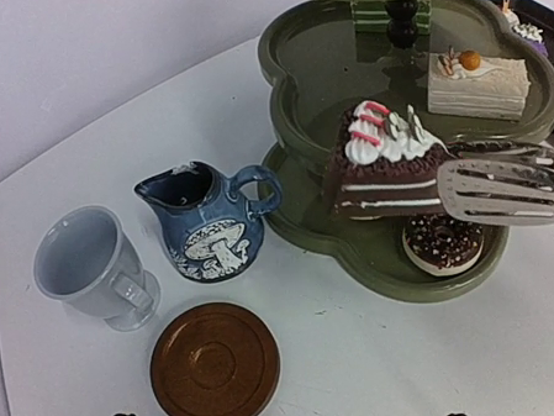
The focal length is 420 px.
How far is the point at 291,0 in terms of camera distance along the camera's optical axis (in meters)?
0.629

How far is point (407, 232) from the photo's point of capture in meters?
0.332

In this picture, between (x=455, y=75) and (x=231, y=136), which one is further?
(x=231, y=136)

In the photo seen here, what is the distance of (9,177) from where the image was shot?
553 mm

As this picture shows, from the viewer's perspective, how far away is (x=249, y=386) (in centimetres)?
30.4

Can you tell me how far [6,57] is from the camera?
46.4cm

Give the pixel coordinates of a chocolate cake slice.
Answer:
[385,162]

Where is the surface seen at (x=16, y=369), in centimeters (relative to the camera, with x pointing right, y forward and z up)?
(-27.4, 35.9, -16.5)

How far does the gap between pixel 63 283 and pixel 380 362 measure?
267 millimetres

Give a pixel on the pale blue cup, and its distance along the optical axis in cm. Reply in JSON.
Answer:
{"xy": [89, 266], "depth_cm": 34.4}

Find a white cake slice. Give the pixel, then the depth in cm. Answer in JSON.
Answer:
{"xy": [478, 82], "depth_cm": 23.2}

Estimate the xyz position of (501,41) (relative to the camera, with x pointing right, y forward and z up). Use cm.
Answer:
(18.0, 28.9, 13.7)

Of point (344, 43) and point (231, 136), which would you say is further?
point (231, 136)

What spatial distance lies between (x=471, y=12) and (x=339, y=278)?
0.871 feet

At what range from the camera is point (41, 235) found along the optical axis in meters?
0.462

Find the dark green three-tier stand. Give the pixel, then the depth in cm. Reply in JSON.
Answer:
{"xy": [323, 64], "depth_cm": 31.8}

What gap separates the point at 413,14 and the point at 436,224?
168 millimetres

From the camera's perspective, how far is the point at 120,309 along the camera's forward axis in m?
0.322

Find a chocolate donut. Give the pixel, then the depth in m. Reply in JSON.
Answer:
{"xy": [443, 242], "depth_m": 0.312}

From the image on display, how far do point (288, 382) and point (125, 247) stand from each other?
16.4 cm

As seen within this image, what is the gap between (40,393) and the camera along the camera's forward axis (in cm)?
33.9
